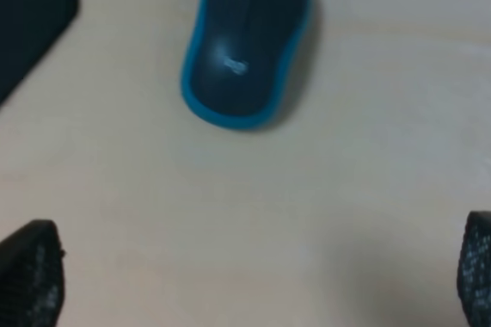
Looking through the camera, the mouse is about 26.7 centimetres away.
